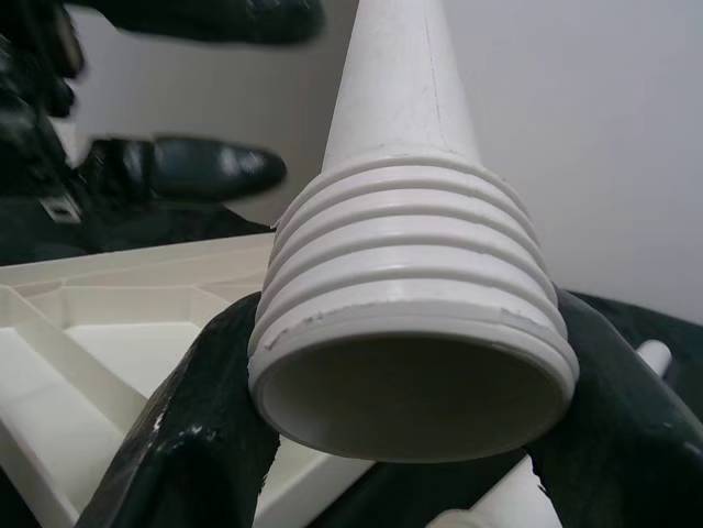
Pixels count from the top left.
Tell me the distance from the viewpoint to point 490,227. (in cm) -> Roughly 6.2 cm.
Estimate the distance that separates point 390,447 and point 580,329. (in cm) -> Roughly 3.6 cm.
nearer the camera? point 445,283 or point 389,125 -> Point 445,283.
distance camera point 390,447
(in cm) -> Roughly 7.4 cm.
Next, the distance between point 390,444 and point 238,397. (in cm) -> Roughly 2.8 cm.
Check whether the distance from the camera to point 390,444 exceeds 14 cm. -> Nope.
